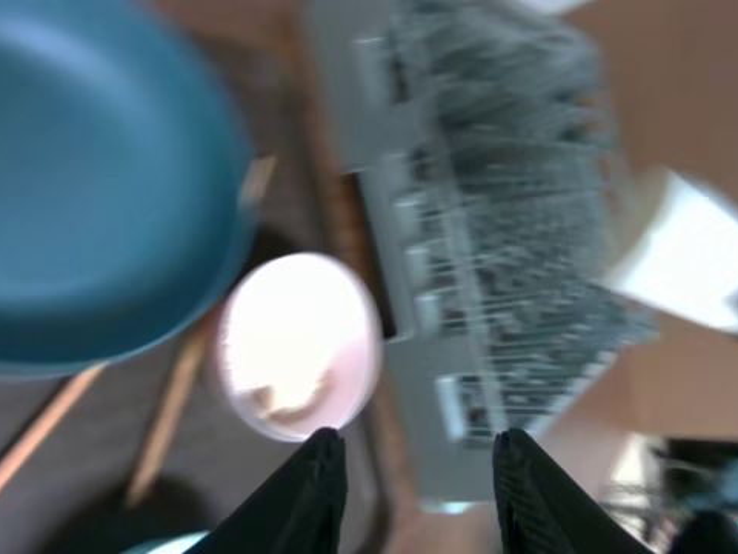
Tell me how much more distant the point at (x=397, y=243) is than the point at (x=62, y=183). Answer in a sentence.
The depth gap between the point at (x=62, y=183) and the farther point at (x=397, y=243) is 0.128 metres.

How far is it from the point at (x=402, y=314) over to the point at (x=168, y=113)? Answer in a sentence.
Between the point at (x=402, y=314) and the point at (x=168, y=113), the distance is 0.227 metres.

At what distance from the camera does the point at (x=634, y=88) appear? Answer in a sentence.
The depth of the point at (x=634, y=88) is 0.823 metres.

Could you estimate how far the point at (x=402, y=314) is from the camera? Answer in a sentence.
The estimated depth of the point at (x=402, y=314) from the camera is 0.425 metres.

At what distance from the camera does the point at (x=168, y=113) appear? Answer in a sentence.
The point at (x=168, y=113) appears at a camera distance of 0.314 metres.

